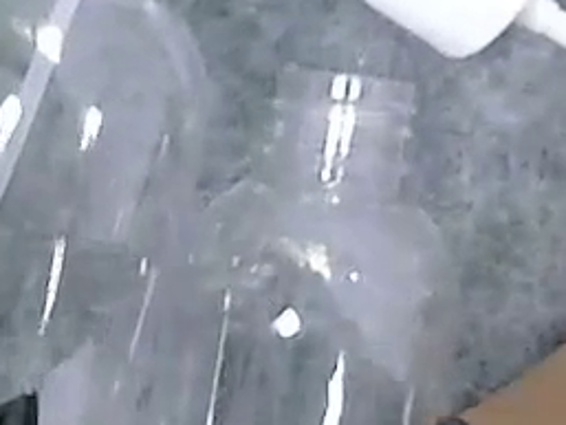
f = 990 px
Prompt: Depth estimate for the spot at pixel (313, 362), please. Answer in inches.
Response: It's 6.6 in away.

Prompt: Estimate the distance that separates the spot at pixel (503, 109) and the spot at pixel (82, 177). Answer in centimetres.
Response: I get 7.1 cm.

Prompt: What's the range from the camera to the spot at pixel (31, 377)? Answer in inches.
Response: Around 6.3 in.

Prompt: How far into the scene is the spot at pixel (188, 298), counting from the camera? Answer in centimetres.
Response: Close to 16.4 cm.

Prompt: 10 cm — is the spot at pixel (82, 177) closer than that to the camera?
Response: No.

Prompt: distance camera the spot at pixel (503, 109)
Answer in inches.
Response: The depth is 6.8 in.

